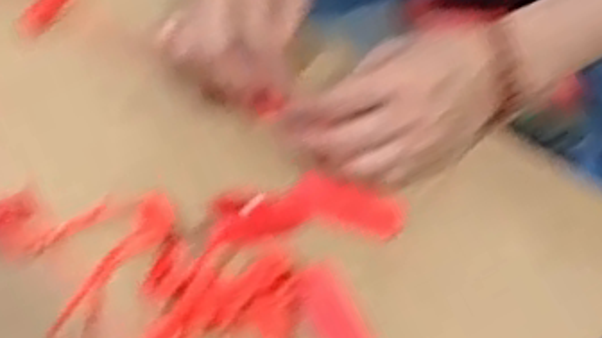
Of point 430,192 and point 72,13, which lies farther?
point 72,13

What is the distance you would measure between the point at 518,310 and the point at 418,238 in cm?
6.3

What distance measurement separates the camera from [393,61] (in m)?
0.614

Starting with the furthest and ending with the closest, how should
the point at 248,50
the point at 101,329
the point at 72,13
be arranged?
the point at 72,13
the point at 248,50
the point at 101,329

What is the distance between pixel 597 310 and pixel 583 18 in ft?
0.623

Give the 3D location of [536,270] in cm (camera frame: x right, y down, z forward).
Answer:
(12.5, 5.4, 60.8)

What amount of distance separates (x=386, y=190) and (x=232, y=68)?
0.353ft

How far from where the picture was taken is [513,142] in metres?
0.651

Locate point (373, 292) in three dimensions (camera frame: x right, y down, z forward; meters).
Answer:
(0.037, 0.064, 0.589)

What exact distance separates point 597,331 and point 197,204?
219mm

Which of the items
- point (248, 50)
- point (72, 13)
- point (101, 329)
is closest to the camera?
point (101, 329)

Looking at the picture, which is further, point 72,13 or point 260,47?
point 72,13

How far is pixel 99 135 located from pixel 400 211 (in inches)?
7.06

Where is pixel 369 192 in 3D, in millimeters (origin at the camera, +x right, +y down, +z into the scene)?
(37, 13, 615)

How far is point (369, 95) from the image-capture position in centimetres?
61.6

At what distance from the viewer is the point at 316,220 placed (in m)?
0.605

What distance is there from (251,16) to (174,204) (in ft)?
0.367

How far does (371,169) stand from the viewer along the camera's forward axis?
0.618 m

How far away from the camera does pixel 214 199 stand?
61.1 centimetres

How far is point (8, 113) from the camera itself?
65.3 cm

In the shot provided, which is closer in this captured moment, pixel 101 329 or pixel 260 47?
pixel 101 329

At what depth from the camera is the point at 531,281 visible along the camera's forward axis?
60.3 centimetres

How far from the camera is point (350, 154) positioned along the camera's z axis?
0.617m
